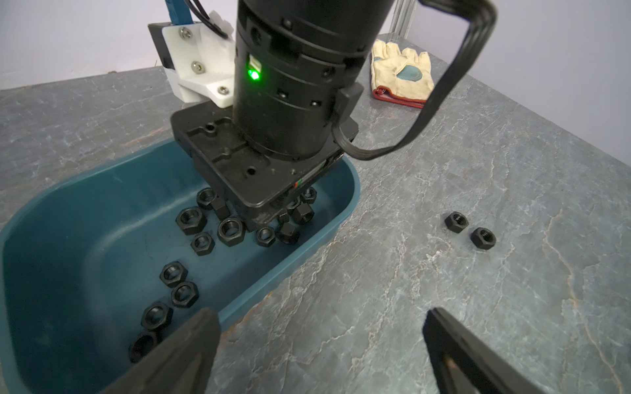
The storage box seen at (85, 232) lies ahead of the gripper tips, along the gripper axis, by 9.6 cm.
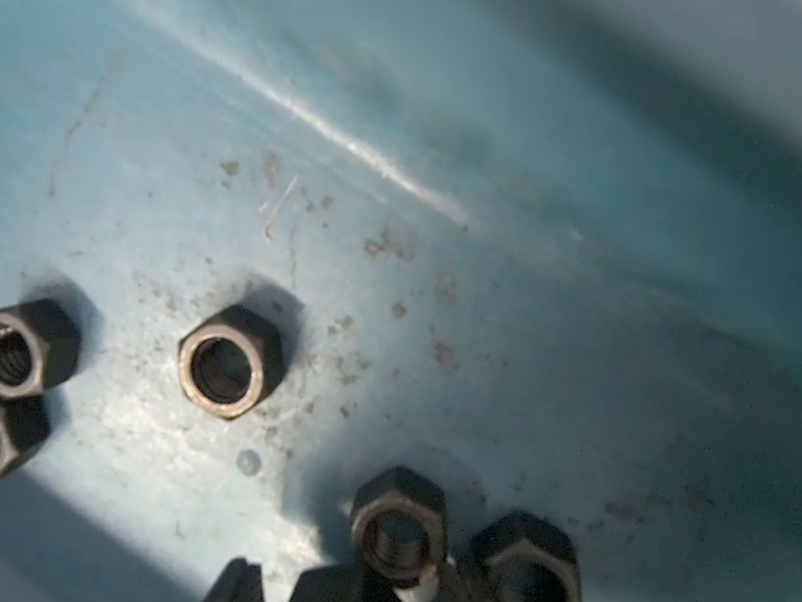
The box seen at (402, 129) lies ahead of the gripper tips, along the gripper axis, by 2.7 cm.
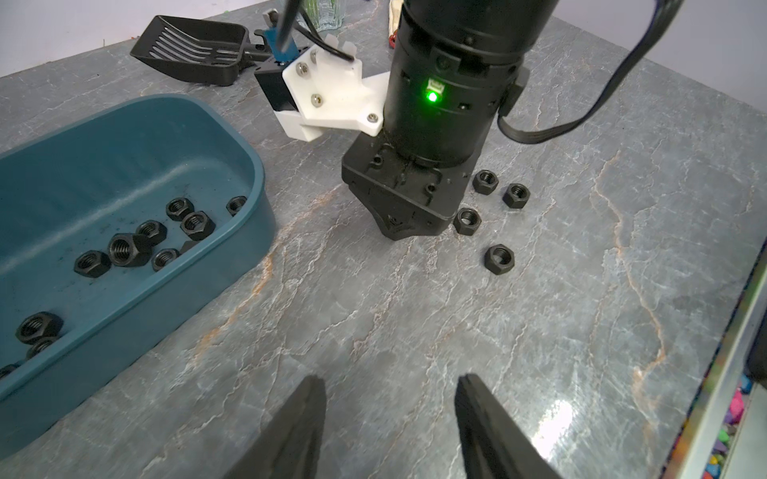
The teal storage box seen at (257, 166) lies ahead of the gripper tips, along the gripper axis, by 12.5 cm.
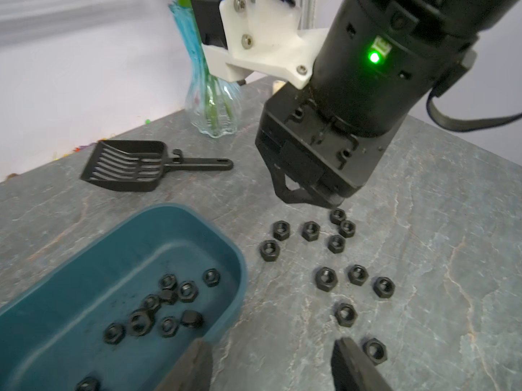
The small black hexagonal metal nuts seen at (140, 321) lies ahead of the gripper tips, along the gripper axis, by 12.3 cm.
